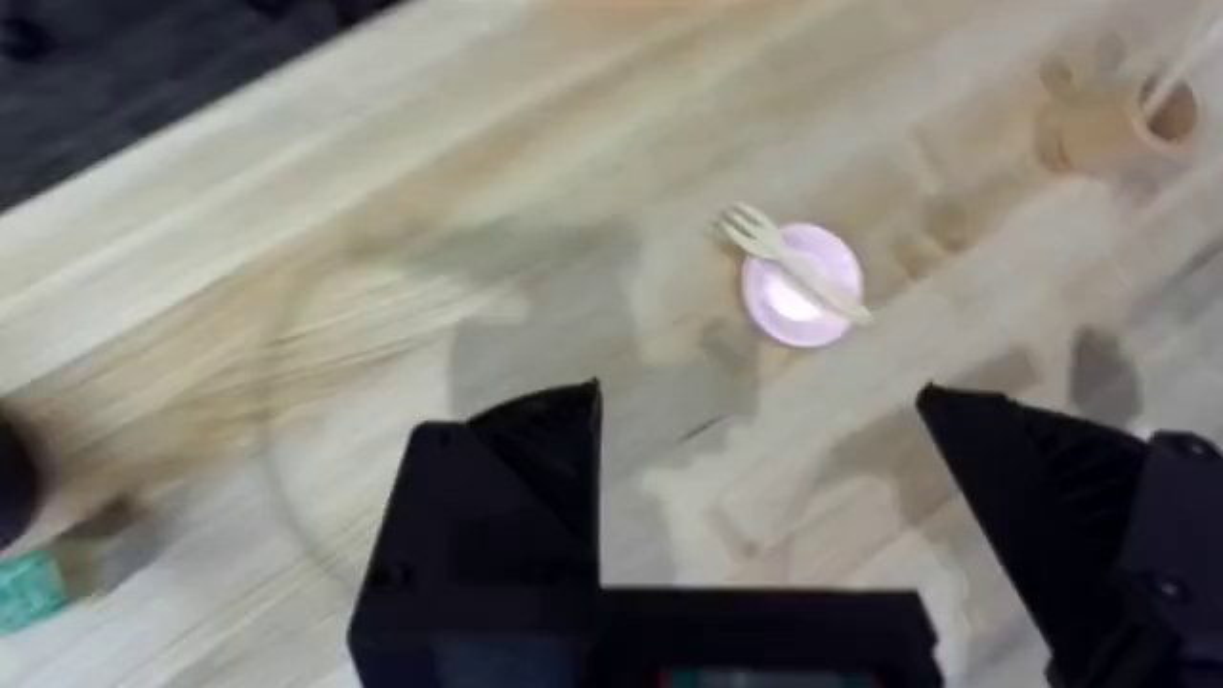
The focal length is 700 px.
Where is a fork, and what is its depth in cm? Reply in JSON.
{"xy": [746, 222], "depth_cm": 45.7}
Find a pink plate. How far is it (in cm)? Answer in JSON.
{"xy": [788, 314], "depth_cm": 45.7}
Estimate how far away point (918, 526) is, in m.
0.47
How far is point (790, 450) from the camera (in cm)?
45.9
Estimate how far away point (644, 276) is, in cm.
44.6
